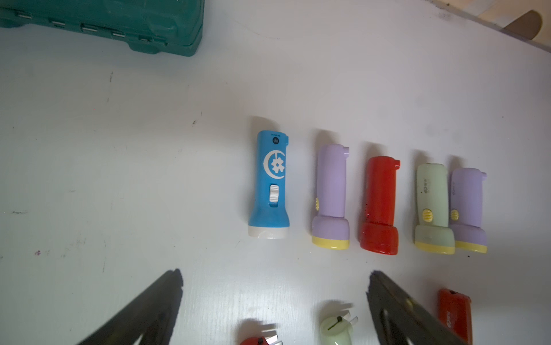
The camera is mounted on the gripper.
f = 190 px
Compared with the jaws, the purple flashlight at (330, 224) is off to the right.
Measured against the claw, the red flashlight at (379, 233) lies right.
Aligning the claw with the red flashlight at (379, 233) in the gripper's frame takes 13.6 cm right and 9.0 cm down.
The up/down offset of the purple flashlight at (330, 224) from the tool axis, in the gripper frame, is 6.7 cm down.
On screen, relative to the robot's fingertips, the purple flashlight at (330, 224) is higher.
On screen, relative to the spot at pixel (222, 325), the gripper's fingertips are higher.
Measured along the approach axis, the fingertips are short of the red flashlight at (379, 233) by 12.6 cm.
